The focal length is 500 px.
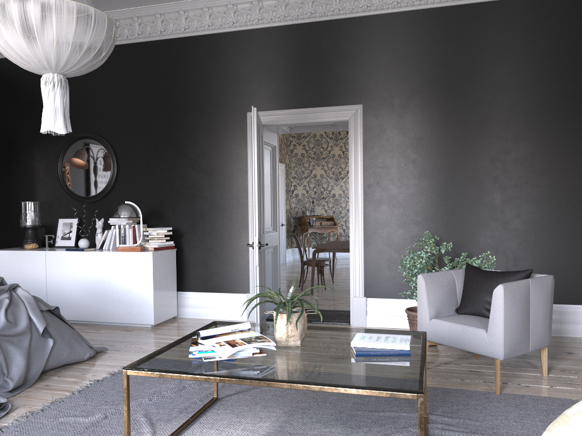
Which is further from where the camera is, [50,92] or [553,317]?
[553,317]

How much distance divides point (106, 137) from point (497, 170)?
4824 millimetres

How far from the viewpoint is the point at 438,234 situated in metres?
5.54

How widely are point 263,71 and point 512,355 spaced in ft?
13.6

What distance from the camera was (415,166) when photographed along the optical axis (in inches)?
220

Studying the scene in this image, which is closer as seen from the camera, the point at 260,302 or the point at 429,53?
the point at 260,302

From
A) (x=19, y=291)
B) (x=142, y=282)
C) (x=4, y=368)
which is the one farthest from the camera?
(x=142, y=282)

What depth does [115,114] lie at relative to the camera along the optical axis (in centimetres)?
658

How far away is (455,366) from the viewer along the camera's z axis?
14.0 ft

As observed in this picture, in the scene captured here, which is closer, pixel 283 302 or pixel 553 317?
pixel 283 302

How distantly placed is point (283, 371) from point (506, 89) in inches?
168

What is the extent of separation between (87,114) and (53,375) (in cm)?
379

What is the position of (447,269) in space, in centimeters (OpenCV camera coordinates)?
(146, 39, 471)

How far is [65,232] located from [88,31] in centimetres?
430

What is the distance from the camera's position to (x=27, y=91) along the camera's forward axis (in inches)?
273

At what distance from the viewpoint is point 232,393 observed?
368cm

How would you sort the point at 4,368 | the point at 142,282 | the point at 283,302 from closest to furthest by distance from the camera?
the point at 283,302 < the point at 4,368 < the point at 142,282

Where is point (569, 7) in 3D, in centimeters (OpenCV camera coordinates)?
(283, -224, 512)

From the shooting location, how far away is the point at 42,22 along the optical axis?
293 centimetres

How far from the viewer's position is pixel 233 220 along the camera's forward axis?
6187mm

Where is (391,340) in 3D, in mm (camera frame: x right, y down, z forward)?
(545, 614, 2739)

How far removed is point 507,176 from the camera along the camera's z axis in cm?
533

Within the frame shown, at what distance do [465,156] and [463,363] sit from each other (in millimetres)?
2265
